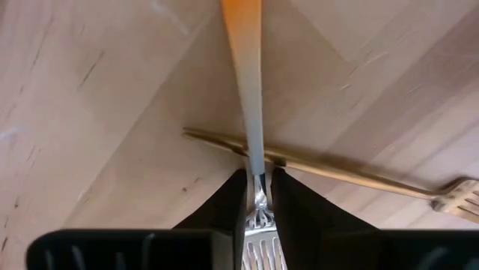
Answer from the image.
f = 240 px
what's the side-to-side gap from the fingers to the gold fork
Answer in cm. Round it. 11 centimetres to the right.
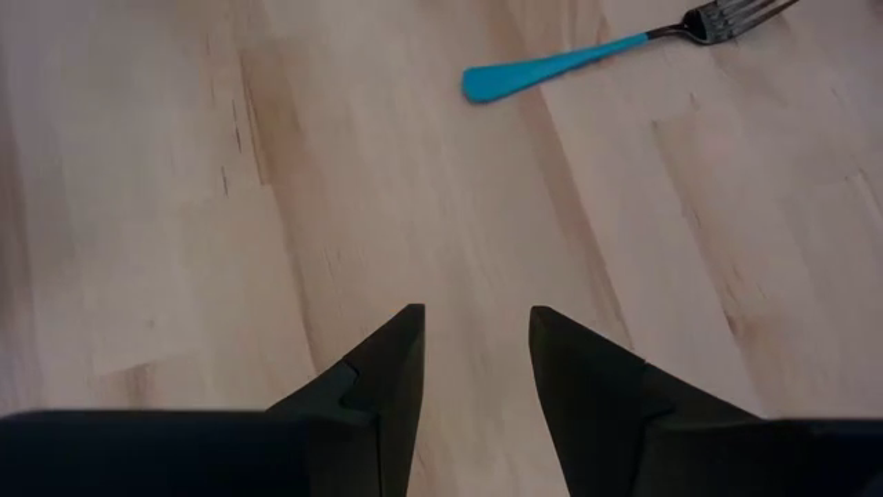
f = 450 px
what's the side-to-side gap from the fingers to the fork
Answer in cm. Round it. 13 centimetres to the right.
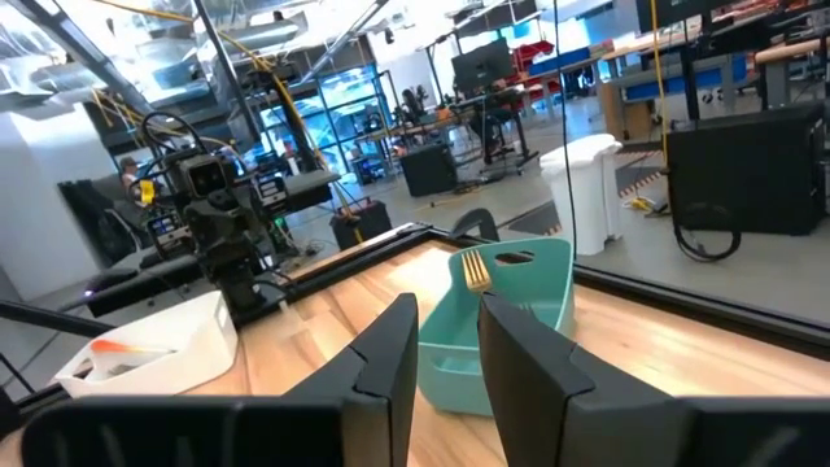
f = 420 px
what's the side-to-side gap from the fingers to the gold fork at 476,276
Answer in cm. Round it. 6 centimetres to the right.
